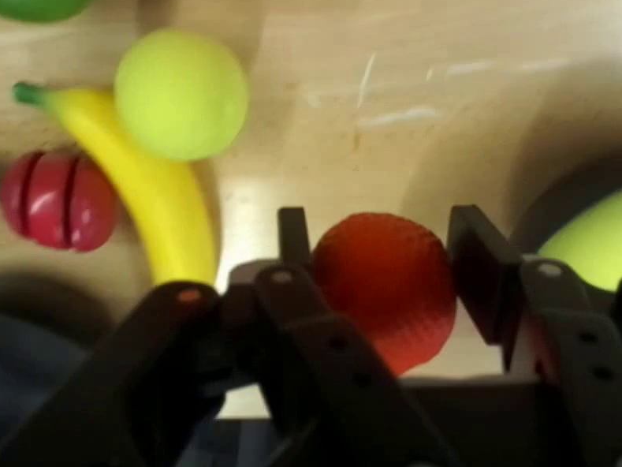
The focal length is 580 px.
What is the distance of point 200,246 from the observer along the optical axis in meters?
0.31

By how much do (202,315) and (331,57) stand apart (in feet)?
0.66

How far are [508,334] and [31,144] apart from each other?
283 millimetres

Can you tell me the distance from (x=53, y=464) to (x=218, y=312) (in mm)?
48

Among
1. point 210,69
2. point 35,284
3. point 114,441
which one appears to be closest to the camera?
point 114,441

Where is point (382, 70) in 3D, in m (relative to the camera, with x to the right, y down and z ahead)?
(0.035, -0.080, 0.286)

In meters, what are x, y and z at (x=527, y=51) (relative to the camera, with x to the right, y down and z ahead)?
(0.103, -0.087, 0.278)

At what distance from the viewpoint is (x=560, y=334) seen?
9.7 centimetres

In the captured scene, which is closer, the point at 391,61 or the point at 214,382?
the point at 214,382

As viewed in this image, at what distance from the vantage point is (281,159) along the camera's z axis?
1.026 feet

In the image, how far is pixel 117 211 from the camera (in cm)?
33.5

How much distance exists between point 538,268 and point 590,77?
197mm

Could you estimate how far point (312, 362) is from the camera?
0.291 ft

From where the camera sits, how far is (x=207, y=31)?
0.28 m

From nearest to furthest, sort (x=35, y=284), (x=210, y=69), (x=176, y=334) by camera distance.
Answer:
(x=176, y=334)
(x=210, y=69)
(x=35, y=284)

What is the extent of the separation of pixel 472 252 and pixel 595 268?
15.7 cm

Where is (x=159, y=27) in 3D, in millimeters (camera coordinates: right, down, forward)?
(-74, -101, 282)

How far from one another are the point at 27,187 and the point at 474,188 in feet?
0.76

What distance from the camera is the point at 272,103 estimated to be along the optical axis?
298mm

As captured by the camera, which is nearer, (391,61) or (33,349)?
(391,61)

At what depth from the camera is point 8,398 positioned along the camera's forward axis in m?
0.42

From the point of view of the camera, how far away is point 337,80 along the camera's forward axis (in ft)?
0.95
